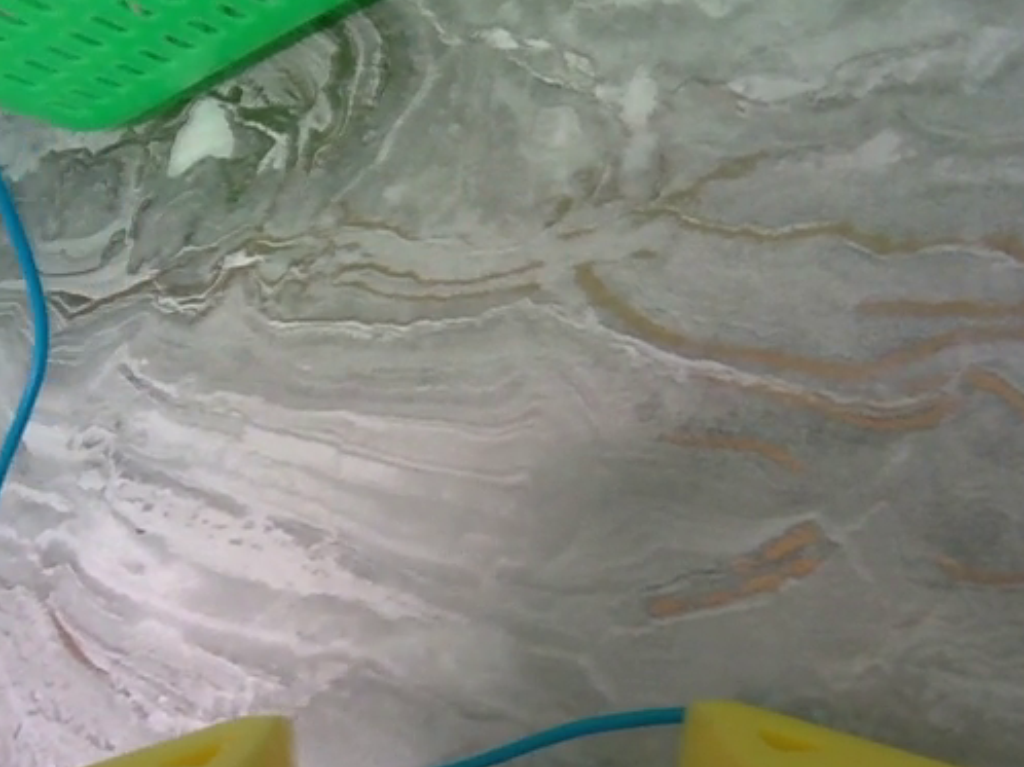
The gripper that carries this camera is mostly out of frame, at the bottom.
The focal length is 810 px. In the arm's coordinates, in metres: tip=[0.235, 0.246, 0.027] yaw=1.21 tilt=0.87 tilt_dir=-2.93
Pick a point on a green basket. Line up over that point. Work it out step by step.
Green basket: pixel (132, 35)
Where the gripper would land: (557, 736)
Gap right in the picture ≈ -0.068 m
Gap up in the picture ≈ 0.123 m
Picture right, in the arm's axes = (cos(yaw), sin(yaw)) = (cos(1.21), sin(1.21)) = (0.353, 0.936)
Picture up, in the arm's axes = (-sin(yaw), cos(yaw)) = (-0.936, 0.353)
Move = gap right · picture right + gap up · picture up = -0.068 · (0.353, 0.936) + 0.123 · (-0.936, 0.353) = (-0.139, -0.020) m
New position = tip + move = (0.235, 0.246) + (-0.139, -0.020) = (0.096, 0.226) m
Length of the move = √((-0.139)² + (-0.020)²) = 0.140 m
Lined up to begin with (within 0.02 m)? 0.140 ≥ 0.02, so no
